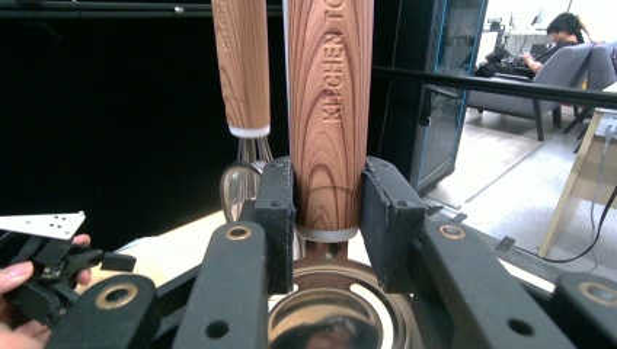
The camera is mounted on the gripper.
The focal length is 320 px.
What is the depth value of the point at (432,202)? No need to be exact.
around 1.86 m
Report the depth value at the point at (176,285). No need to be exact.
around 0.07 m
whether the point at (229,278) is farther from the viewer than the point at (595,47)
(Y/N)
N
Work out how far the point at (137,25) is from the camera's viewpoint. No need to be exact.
around 0.99 m
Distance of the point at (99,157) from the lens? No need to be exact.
around 1.05 m
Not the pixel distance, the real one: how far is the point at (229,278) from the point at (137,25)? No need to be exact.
around 1.17 m
